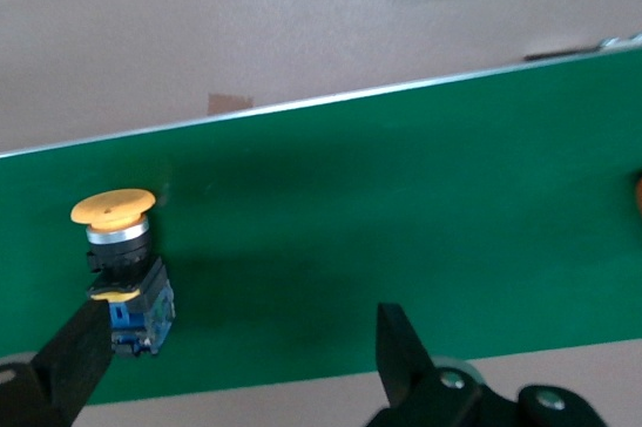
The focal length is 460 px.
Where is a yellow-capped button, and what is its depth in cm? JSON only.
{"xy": [112, 211], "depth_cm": 21.8}
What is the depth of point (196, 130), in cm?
22.7
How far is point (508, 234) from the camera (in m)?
0.228
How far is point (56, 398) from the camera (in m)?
0.114
